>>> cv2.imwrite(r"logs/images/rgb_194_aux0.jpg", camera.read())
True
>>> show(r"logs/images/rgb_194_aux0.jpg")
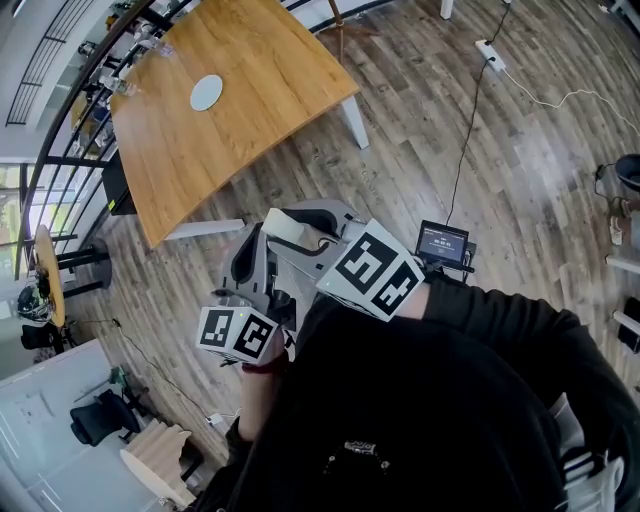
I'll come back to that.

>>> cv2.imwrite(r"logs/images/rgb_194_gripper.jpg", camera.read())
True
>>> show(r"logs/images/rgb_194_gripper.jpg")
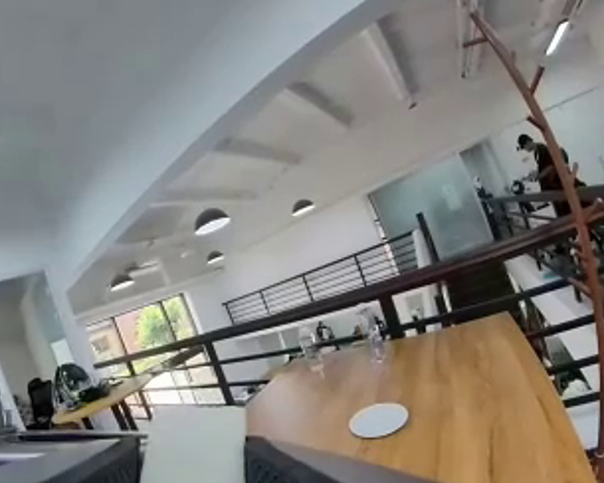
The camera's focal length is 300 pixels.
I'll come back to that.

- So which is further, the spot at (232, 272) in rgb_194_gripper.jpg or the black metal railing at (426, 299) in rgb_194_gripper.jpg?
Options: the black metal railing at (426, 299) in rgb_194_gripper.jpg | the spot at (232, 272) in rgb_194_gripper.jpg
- the spot at (232, 272) in rgb_194_gripper.jpg
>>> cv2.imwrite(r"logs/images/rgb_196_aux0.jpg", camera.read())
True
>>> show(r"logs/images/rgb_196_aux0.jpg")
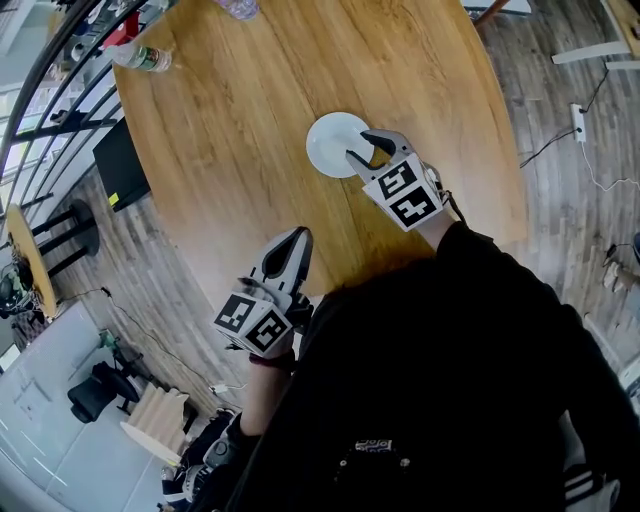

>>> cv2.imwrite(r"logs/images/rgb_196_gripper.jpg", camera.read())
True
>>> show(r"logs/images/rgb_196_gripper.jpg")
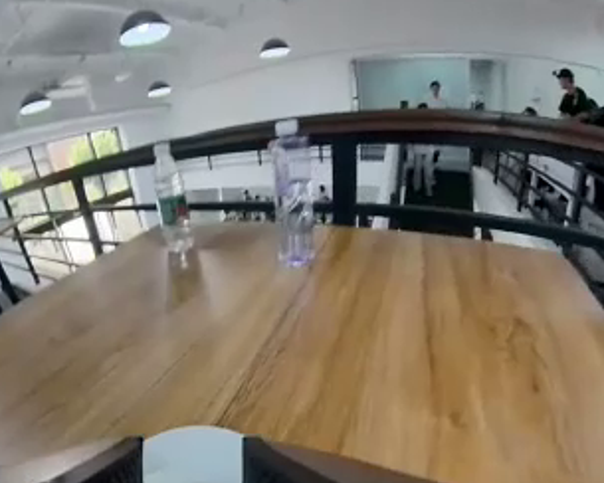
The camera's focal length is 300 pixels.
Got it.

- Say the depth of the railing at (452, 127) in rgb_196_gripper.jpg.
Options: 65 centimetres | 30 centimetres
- 65 centimetres
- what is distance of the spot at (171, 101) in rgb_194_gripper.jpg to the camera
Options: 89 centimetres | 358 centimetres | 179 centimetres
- 179 centimetres
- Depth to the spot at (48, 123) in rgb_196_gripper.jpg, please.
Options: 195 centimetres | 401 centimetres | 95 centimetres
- 401 centimetres
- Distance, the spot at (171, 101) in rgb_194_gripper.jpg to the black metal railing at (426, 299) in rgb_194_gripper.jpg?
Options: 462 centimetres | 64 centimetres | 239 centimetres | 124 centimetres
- 462 centimetres
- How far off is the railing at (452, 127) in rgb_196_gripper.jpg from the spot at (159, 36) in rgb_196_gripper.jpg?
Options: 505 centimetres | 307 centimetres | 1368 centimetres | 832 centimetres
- 307 centimetres
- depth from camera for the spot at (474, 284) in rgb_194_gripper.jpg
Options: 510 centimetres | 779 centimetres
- 510 centimetres
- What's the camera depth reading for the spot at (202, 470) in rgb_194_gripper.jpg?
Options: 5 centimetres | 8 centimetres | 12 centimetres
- 8 centimetres
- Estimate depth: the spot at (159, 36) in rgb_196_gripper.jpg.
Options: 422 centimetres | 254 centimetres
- 254 centimetres
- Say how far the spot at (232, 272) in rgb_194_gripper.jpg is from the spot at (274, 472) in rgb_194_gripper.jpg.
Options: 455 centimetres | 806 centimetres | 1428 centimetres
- 806 centimetres
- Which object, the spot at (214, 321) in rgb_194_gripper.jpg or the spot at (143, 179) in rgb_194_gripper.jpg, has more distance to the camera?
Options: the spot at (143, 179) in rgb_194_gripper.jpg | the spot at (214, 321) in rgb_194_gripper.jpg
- the spot at (214, 321) in rgb_194_gripper.jpg
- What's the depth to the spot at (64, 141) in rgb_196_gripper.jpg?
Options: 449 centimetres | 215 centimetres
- 449 centimetres
